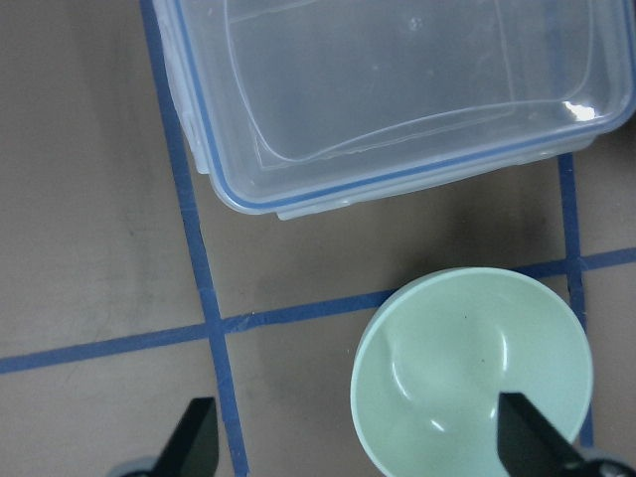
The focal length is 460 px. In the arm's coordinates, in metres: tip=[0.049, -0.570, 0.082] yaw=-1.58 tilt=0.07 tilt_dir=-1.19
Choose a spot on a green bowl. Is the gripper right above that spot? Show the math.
Green bowl: pixel (464, 335)
Going straight down, the gripper lands at: (331, 332)
Offset right in the picture ≈ 0.071 m
Offset up in the picture ≈ -0.004 m
Picture right, in the arm's axes = (cos(yaw), sin(yaw)) = (cos(-1.58), sin(-1.58)) = (-0.009, -1.000)
Picture up, in the arm's axes = (-sin(yaw), cos(yaw)) = (1.000, -0.009)
Move = offset right * picture right + offset up * picture up = 0.071 * (-0.009, -1.000) + (-0.004) * (1.000, -0.009) = (-0.005, -0.071) m
Goal = tip + move = (0.049, -0.570) + (-0.005, -0.071) = (0.044, -0.641) m
Length of the move = sqrt((-0.005)^2 + (-0.071)^2) = 0.071 m
Lined up (within 0.02 m)? 0.071 >= 0.02, so no
